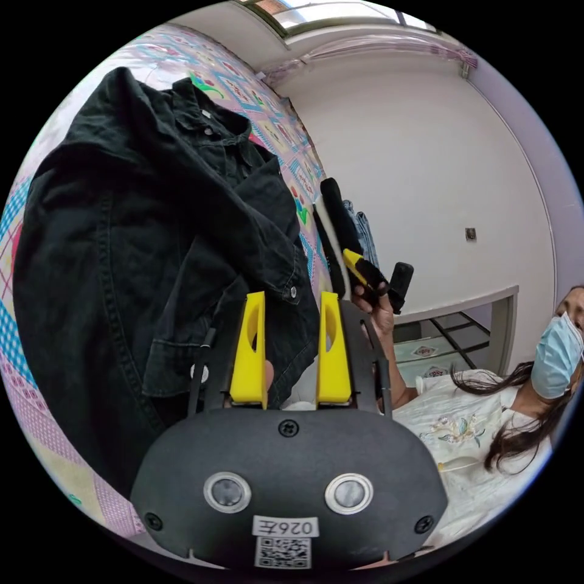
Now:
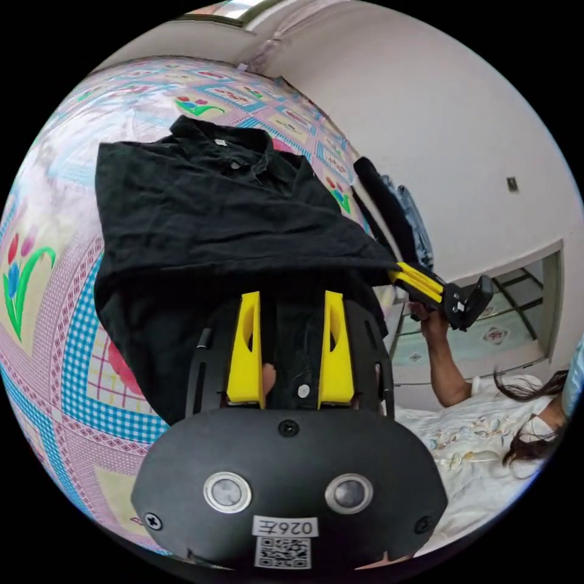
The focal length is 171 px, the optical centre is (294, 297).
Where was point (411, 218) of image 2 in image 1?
[364, 242]
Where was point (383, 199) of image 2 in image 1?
[340, 220]
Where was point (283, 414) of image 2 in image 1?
on the gripper
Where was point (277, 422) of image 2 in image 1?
on the gripper
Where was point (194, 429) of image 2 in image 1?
on the gripper
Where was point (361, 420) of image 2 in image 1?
on the gripper
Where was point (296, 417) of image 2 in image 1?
on the gripper
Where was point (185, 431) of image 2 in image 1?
on the gripper
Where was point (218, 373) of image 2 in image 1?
on the gripper
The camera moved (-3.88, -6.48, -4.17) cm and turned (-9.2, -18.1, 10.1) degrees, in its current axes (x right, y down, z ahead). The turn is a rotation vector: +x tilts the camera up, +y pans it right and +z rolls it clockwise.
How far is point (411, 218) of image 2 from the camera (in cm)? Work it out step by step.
In image 1: (364, 242)
Lens distortion: too large to triangulate
Depth by eye ≈ 48.0 cm
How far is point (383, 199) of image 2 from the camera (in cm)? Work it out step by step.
In image 1: (340, 220)
Lens distortion: too large to triangulate
Depth by eye ≈ 49.5 cm
